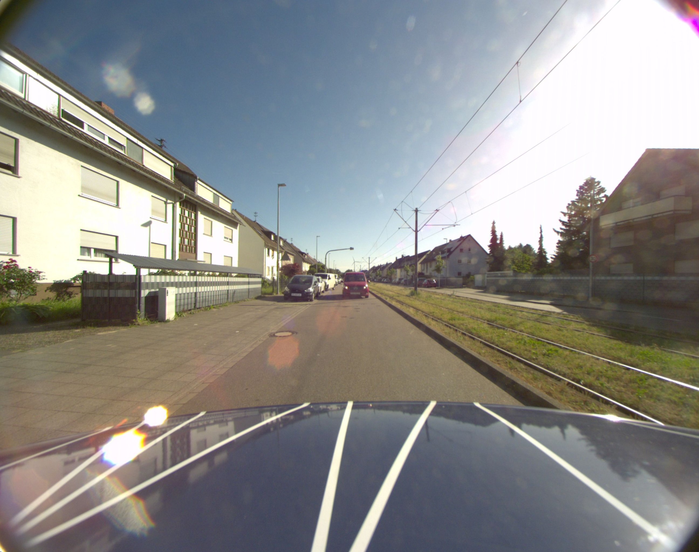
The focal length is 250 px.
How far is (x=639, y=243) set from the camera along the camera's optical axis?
20.2m

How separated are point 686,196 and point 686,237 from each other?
286cm

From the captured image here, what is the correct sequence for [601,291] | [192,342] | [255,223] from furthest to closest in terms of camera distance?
1. [255,223]
2. [601,291]
3. [192,342]

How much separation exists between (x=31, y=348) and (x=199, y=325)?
10.6 feet

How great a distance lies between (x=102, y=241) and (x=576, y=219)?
57.1 metres

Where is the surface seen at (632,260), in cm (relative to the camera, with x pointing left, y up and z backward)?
(-2375, 152, -2072)

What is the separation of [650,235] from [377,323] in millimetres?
25489

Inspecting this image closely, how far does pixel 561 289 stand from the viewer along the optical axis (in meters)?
20.3

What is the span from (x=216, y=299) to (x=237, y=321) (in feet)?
8.71

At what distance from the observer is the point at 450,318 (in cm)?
962

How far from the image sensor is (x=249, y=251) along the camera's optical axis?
3402 centimetres

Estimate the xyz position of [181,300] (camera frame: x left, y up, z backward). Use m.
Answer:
(5.80, -0.74, -8.40)

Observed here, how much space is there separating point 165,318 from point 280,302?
754 centimetres

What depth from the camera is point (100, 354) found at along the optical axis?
4.74 m

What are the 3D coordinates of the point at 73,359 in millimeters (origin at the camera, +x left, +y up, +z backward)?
(5025, -1458, -4449)

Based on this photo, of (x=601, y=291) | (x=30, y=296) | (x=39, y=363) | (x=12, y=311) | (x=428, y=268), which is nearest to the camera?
(x=39, y=363)

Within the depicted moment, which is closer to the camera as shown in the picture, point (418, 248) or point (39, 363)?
point (39, 363)

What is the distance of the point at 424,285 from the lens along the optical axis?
4338cm

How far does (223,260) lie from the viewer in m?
22.7

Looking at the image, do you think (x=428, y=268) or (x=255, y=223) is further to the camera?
(x=428, y=268)

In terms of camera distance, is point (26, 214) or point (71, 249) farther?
point (71, 249)

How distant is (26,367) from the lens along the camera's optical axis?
402cm

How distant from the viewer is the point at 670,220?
18.1 meters
